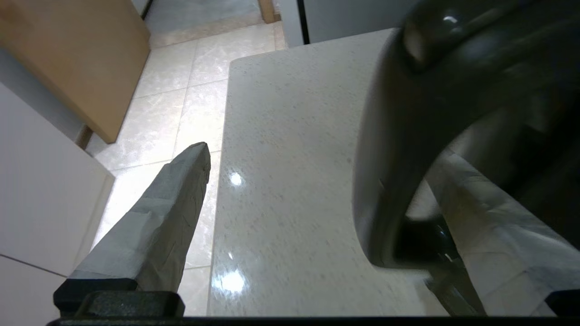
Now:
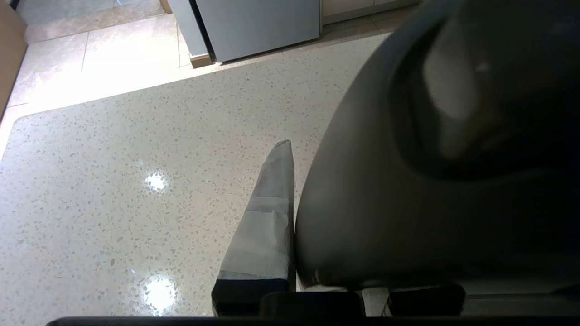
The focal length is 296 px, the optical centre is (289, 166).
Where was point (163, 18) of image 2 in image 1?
[262, 27]
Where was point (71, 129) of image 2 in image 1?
[276, 68]
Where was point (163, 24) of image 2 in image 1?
[262, 32]
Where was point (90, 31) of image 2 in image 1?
[199, 38]
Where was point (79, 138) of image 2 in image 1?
[285, 74]
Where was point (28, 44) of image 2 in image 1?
[150, 49]
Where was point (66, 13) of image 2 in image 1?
[181, 25]
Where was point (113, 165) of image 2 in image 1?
[322, 93]
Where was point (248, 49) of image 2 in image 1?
hidden
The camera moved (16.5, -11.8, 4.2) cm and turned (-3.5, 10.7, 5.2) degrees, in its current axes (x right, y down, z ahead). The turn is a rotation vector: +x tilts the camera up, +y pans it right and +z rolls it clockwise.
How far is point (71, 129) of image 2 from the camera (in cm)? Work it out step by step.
Match in image 1: (276, 68)
Lens distortion: small
Corrected for the turn = (276, 68) rotated by (3.5, -10.7, -5.2) degrees = (208, 48)
Shift in x = 208 - 71 = 137 px
Pixels from centre = 208 - 289 = -81 px
Depth = (focal length * move right - pixels from centre * move ahead) / shift = (296 * 16.5 - (-81) * 4.2) / 137 = (4884 - (-340.2)) / 137 = 5224.2 / 137 = 38.1 cm
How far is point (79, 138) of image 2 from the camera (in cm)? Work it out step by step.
Match in image 1: (285, 74)
Lens distortion: small
Corrected for the turn = (285, 74) rotated by (3.5, -10.7, -5.2) degrees = (219, 55)
Shift in x = 219 - 79 = 140 px
Pixels from centre = 219 - 289 = -70 px
Depth = (focal length * move right - pixels from centre * move ahead) / shift = (296 * 16.5 - (-70) * 4.2) / 140 = (4884 - (-294)) / 140 = 5178 / 140 = 37.0 cm
